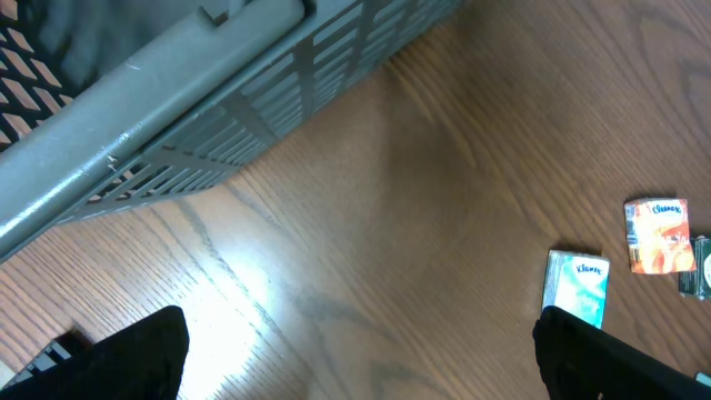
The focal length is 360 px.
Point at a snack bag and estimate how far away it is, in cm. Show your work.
Position in the image: (658, 216)
Edges: (656, 199), (663, 273)
Size in the image = sqrt((663 - 656)**2 + (273 - 199)**2) = 74 px
Physical size ~ 7.4 cm
Distance = focal length * physical size / size in the image = 360 * 7.4 / 74 = 36.0 cm
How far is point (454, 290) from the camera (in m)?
0.36
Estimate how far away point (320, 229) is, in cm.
35.2
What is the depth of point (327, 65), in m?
0.19
